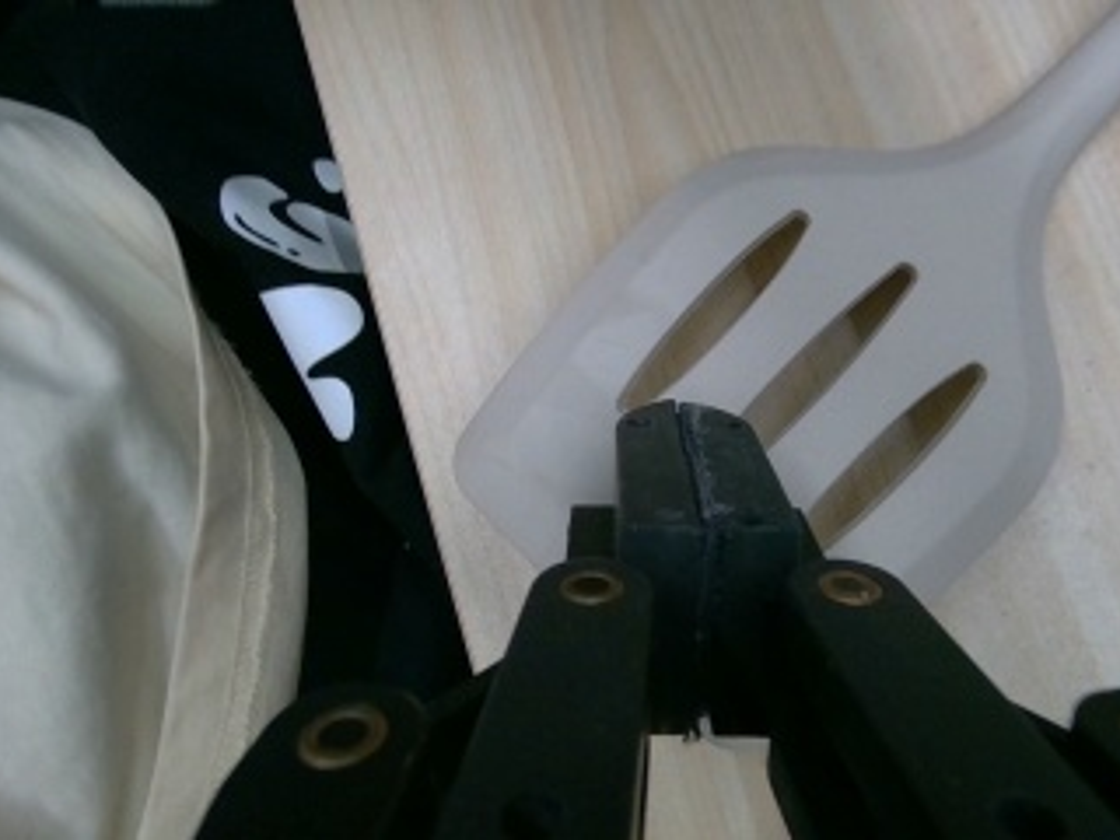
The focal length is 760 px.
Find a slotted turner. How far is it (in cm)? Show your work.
Position in the image: (817, 295)
Endpoints: (747, 156), (1049, 458)
Apparent size = √((1049 − 747)² + (458 − 156)²) = 427 px
Real size ≈ 8.0 cm
Depth = focal length × real size ÷ apparent size = 760 × 8.0 ÷ 427 = 14.2 cm
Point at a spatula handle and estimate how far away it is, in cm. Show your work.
Position in the image: (1058, 113)
Endpoints: (1073, 50), (1119, 102)
Apparent size = √((1119 − 1073)² + (102 − 50)²) = 69 px
Real size ≈ 1.4 cm
Depth = focal length × real size ÷ apparent size = 760 × 1.4 ÷ 69 = 15.4 cm
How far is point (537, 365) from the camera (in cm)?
14.2
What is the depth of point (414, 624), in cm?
17.5
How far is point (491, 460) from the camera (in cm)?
14.1
